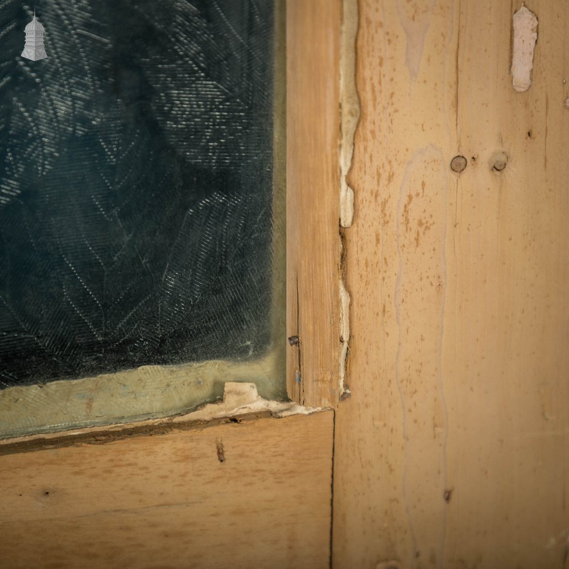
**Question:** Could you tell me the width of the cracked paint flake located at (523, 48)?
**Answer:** about 0.7cm

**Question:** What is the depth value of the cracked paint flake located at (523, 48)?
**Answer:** about 28.1cm

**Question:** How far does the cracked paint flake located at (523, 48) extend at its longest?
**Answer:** about 2.8cm

